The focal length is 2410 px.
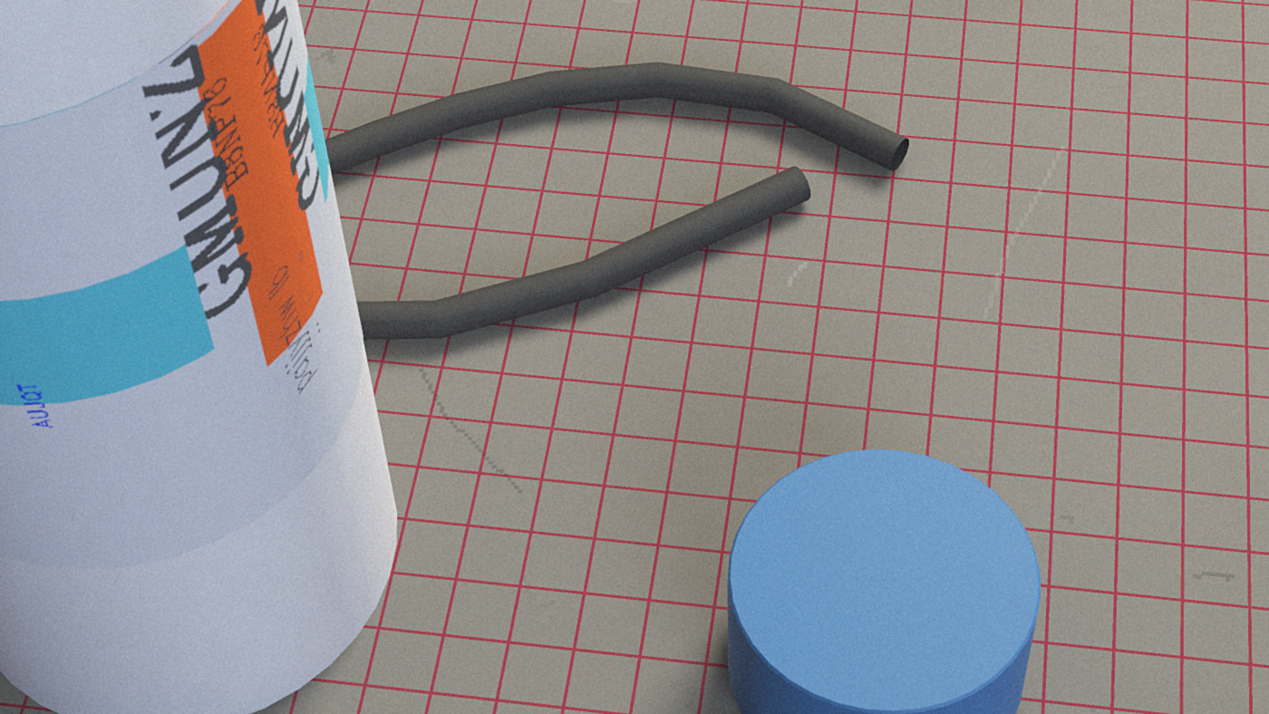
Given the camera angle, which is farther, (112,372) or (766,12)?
(766,12)

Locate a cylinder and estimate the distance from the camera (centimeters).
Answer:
(880,592), 30.0 centimeters

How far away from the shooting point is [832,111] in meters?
0.372

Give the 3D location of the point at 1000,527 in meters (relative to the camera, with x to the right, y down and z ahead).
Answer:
(0.046, 0.022, 0.306)

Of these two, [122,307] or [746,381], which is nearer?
[122,307]

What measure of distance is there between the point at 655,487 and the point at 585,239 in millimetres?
47

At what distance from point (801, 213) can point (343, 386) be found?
0.100 meters

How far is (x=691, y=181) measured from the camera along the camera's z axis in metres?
0.371

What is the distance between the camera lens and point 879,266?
36.0 cm

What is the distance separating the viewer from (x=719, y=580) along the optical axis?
327 mm

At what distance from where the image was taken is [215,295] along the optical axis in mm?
256

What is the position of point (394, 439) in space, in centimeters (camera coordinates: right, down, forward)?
(-3.4, 1.2, 34.3)

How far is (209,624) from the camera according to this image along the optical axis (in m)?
0.298

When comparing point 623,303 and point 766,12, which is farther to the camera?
point 766,12

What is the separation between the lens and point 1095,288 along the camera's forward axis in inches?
14.01

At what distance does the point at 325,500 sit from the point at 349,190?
0.283ft

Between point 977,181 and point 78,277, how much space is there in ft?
0.550

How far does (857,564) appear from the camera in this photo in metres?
0.303
